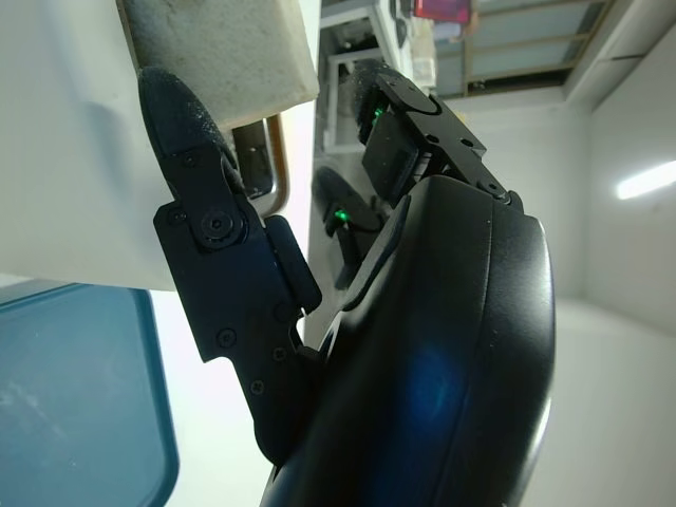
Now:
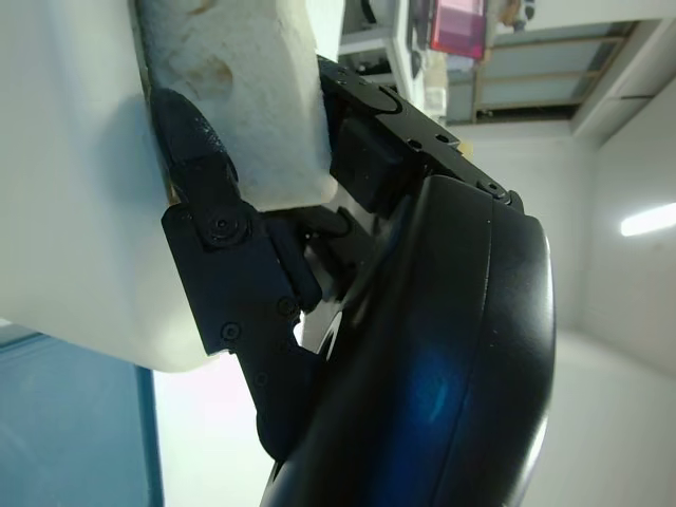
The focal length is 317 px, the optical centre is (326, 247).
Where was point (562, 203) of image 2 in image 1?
[558, 170]
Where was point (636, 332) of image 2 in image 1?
[638, 293]
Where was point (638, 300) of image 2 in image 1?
[638, 262]
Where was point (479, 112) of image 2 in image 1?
[470, 84]
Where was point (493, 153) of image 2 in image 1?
[487, 125]
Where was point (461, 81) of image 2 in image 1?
[449, 52]
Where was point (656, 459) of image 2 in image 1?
[664, 416]
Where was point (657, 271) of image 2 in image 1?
[656, 232]
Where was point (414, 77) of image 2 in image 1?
[400, 46]
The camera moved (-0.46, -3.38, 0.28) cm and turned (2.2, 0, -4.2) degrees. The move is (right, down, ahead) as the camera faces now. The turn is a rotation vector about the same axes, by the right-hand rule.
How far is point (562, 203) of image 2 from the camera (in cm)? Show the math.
Same point in image 1: (558, 170)
Lens distortion: small
Corrected for the turn = (558, 170) rotated by (-2.2, 0, 4.2) degrees = (561, 200)
Parallax in y = 200 - 203 = -3 px, too small to triangulate
Depth by eye ~ 420.1 cm
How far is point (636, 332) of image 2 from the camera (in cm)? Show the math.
Same point in image 1: (638, 293)
Lens distortion: too large to triangulate
Depth by eye ~ 312.1 cm
